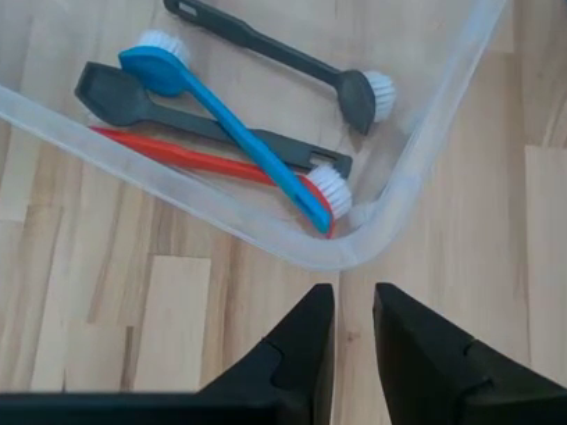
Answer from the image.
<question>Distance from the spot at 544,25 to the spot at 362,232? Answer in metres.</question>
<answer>0.308m.</answer>
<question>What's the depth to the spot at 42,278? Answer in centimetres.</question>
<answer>33.0cm.</answer>
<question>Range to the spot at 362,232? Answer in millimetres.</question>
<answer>180mm.</answer>
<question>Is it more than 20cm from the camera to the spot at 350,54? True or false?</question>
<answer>True.</answer>
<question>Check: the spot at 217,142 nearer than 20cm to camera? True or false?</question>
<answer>False.</answer>
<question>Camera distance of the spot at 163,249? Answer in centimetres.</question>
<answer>33.1cm.</answer>
